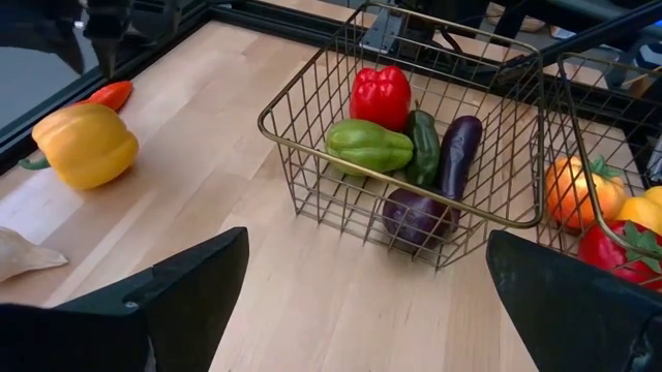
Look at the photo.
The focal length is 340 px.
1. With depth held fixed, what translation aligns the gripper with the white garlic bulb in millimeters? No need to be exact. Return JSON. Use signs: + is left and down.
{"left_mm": 265, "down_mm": 90}
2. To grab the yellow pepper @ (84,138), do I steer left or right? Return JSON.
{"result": "left"}
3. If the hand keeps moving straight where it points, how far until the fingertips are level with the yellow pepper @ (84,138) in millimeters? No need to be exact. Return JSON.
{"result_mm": 206}
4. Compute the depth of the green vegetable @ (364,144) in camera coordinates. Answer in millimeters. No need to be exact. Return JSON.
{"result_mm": 352}
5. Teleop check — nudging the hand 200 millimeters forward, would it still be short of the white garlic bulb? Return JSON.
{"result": false}
